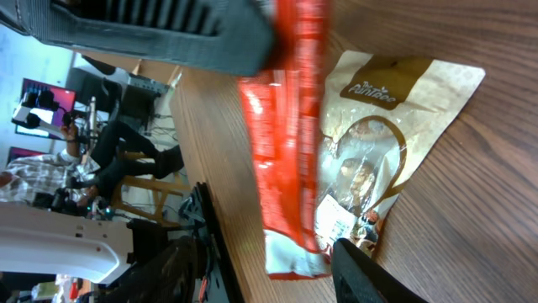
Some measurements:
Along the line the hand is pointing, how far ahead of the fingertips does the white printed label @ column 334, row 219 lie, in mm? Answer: Approximately 146 mm
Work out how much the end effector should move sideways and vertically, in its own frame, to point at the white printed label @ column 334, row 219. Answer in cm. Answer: Right 6.7 cm / down 10.3 cm
